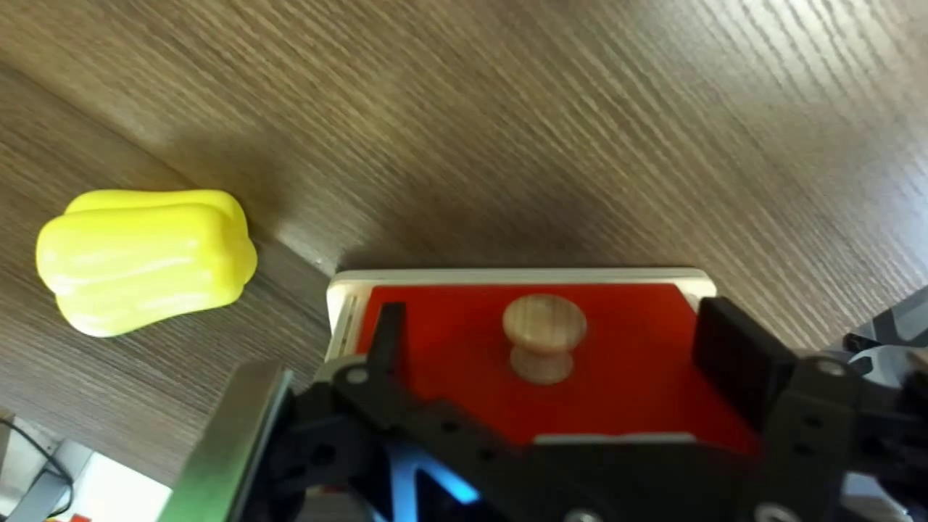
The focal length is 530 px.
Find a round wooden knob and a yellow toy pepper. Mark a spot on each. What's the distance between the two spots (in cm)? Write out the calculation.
Round wooden knob: pixel (544, 325), depth ≈ 16.1 cm
Yellow toy pepper: pixel (146, 261), depth ≈ 17.2 cm
Gap across the image ≈ 12.9 cm
Depth gap = 17.2 − 16.1 = 1.1 cm
Straight-line distance = √(gap across the image² + depth gap²) = √(12.9² + 1.1²) = 12.9 cm
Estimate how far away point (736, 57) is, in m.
0.172
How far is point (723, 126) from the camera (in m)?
0.184
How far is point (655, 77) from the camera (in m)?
0.176
